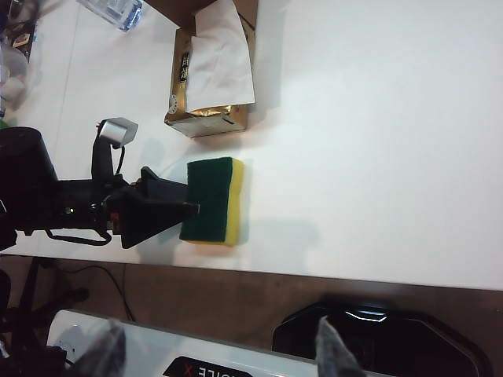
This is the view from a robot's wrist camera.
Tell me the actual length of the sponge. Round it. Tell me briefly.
4 in end to end.
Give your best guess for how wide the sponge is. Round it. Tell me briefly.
Around 3 in, I'd say.
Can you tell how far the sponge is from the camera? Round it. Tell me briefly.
I'd say 17 in.
